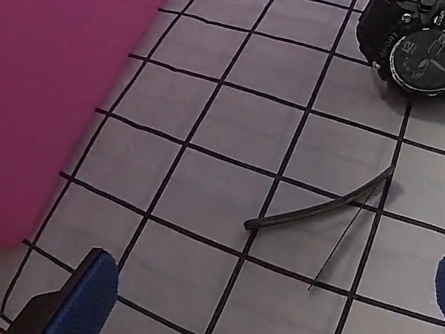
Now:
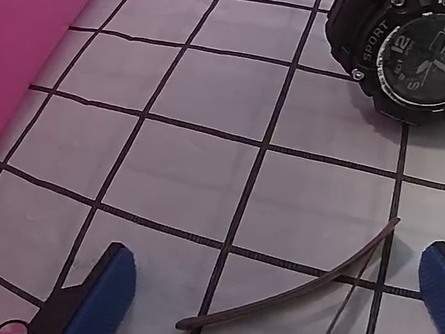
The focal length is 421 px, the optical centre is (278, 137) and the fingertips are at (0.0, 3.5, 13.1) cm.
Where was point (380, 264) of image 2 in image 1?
[381, 197]
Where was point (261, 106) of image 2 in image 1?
[307, 81]
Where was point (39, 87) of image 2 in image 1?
[136, 56]
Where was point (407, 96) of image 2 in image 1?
[411, 83]
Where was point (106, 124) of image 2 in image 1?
[191, 87]
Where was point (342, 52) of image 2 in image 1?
[366, 48]
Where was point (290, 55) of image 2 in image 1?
[329, 45]
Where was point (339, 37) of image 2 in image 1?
[365, 37]
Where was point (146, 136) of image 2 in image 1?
[222, 98]
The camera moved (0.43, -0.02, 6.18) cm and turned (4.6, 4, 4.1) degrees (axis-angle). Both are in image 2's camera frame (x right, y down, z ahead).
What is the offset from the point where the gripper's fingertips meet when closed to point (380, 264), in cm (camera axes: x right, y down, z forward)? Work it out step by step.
In image 1: (381, 197)
Lens distortion: too large to triangulate
Depth by eye ≈ 12.0 cm
Right of the camera ≈ 3.1 cm
Down from the camera ≈ 3.8 cm
Offset = (right, down, depth) − fingertips = (3.1, 3.8, 12.0) − (0.0, 3.5, 13.1) = (3.1, 0.3, -1.1) cm
Between the fingers? maybe
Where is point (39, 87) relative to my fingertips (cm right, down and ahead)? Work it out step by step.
In image 1: (136, 56)
Lens distortion: too large to triangulate
Depth by eye ≈ 16.0 cm
Right of the camera ≈ -10.3 cm
Down from the camera ≈ -2.2 cm
Offset = (right, down, depth) − fingertips = (-10.3, -2.2, 16.0) − (0.0, 3.5, 13.1) = (-10.3, -5.7, 2.9) cm
Between the fingers? no
